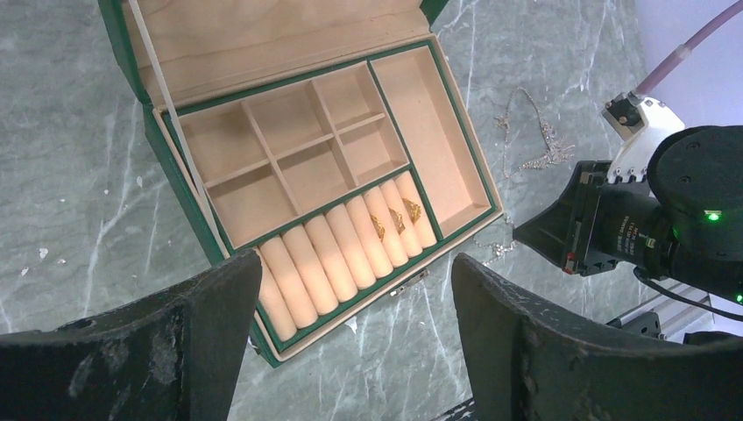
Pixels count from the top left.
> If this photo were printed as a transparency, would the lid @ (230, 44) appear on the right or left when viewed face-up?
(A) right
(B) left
B
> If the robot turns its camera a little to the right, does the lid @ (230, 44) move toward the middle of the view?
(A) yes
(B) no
B
